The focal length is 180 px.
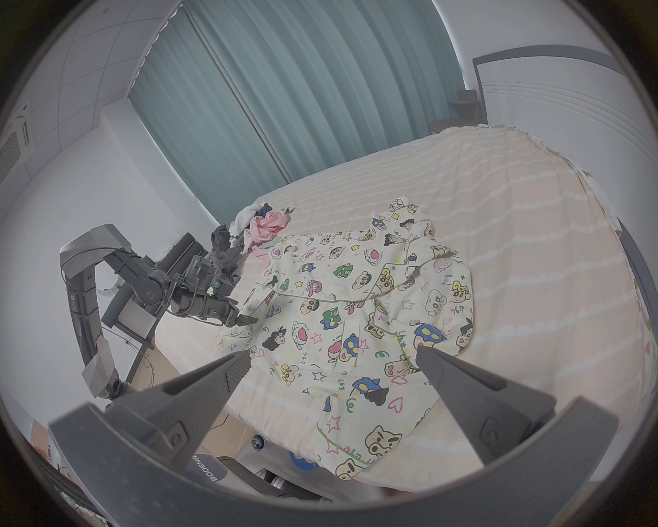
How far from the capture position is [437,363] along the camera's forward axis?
2.70 inches

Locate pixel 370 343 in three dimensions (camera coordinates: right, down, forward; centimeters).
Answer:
(6.9, 13.0, 27.0)

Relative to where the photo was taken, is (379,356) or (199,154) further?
(199,154)

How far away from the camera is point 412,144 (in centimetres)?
87.3

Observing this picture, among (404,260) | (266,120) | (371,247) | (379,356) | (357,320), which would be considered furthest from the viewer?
(266,120)

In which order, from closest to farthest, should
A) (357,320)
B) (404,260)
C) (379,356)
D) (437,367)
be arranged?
(437,367), (379,356), (357,320), (404,260)

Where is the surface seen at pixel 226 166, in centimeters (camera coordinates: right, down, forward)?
(-120.1, -113.5, 173.3)

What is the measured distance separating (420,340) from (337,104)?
5.240 feet

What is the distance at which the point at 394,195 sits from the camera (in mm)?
581

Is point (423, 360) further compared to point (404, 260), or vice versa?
point (404, 260)

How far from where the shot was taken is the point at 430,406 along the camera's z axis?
17.0 cm

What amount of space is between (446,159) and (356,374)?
29.03 inches

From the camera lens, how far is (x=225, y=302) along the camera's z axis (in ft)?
1.213

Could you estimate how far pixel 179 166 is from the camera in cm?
179.4

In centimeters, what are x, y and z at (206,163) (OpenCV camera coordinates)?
(-150.0, -123.6, 172.9)

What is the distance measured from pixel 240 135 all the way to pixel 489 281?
6.906ft

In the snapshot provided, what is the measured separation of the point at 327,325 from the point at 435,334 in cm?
20.6

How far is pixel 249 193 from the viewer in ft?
6.456

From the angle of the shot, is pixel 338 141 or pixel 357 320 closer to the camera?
pixel 357 320

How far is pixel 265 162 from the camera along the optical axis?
1603 mm

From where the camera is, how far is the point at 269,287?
51.6 cm

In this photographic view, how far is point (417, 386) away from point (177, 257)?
110.86 inches

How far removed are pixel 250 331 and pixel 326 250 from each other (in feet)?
1.027
